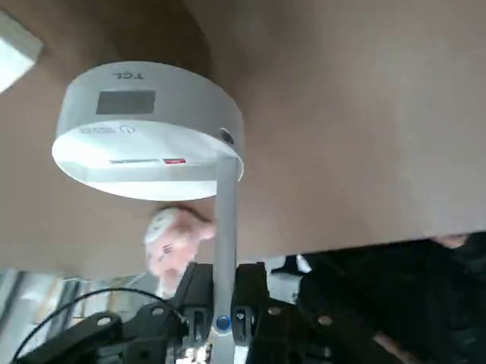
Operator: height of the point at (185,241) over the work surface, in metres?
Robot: 0.054
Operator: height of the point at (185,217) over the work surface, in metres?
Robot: 0.018
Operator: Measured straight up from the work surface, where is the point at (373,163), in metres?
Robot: 0.000
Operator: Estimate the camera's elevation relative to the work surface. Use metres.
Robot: 0.178
